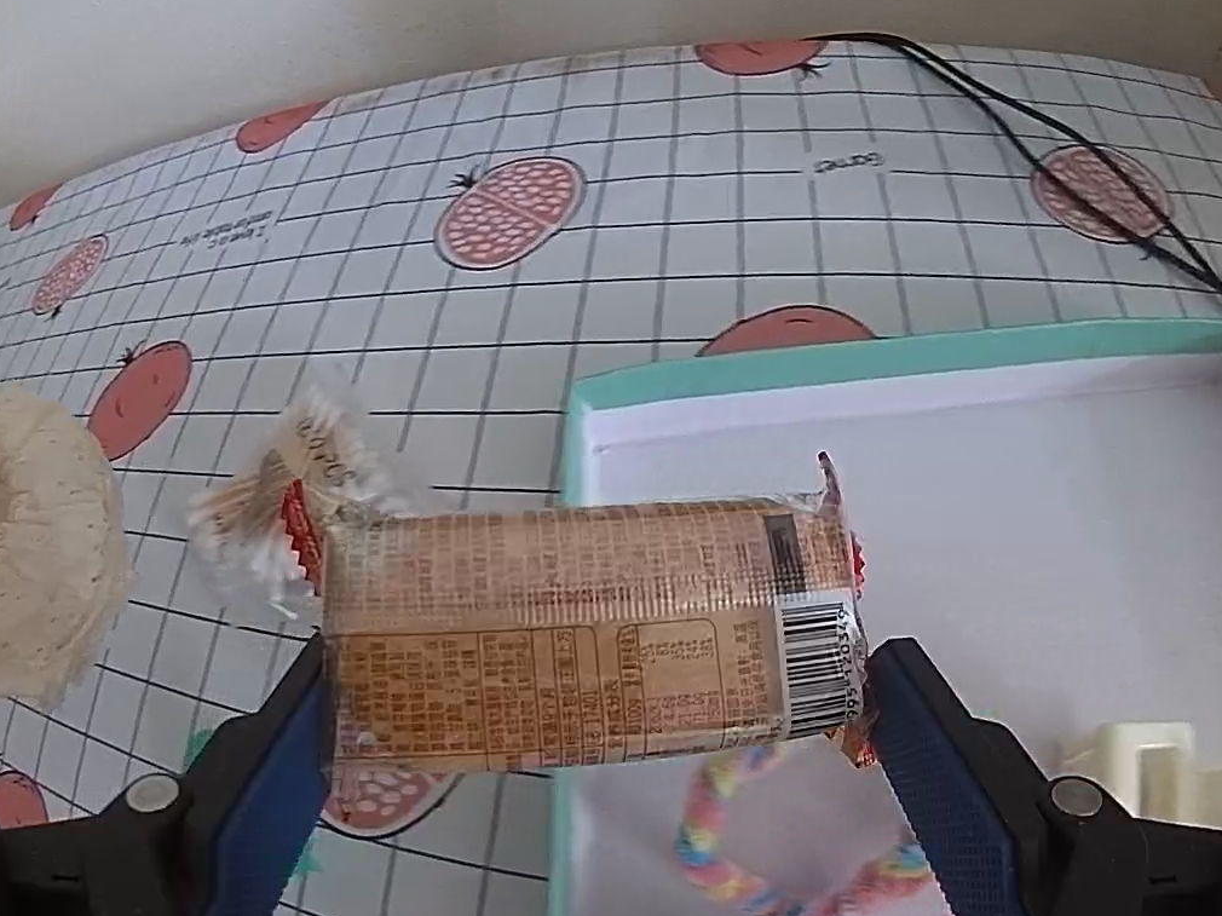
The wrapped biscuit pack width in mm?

37

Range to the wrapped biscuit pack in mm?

103

